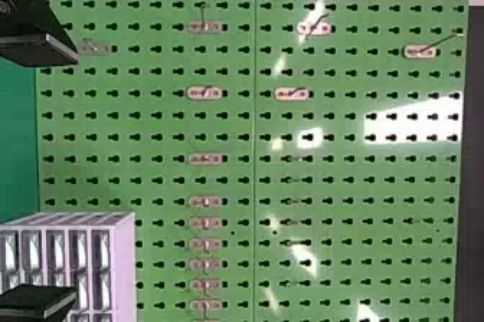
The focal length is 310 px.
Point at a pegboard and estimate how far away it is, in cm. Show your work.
Position in the image: (352, 178)
Edges: (39, 172), (460, 172)
Apparent size = 460 - 39 = 421 px
True size ≈ 99.2 cm
Depth = focal length × true size / apparent size = 310 × 99.2 / 421 = 73.0 cm
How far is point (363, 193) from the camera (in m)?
0.736
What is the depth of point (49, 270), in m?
0.572
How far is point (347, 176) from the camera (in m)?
0.732
